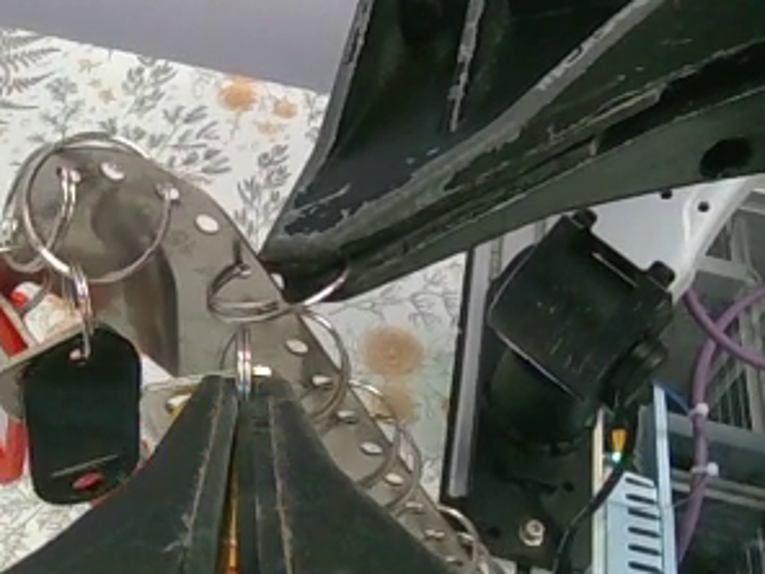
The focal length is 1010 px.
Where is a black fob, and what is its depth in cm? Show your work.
Location: (89, 420)
Edge pixels: (24, 424), (139, 407)
Size in pixels = √((139 - 24)² + (424 - 407)²) = 116 px
True size ≈ 2.0 cm
Distance = focal length · true size / size in pixels = 1010 · 2.0 / 116 = 17.4 cm
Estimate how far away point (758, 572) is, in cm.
56.3
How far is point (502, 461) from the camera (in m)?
0.580
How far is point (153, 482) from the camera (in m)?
0.100
